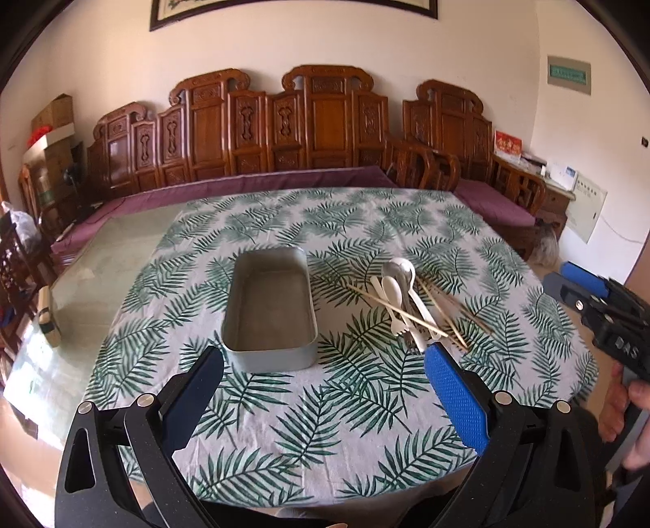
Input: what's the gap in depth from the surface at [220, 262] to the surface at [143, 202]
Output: 59.3cm.
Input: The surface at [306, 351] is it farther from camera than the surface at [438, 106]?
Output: No.
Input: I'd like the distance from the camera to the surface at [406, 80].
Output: 111.3cm.
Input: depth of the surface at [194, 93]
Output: 102.0cm.
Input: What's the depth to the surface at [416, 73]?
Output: 108.2cm.
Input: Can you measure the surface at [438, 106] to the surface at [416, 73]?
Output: 25.5cm.
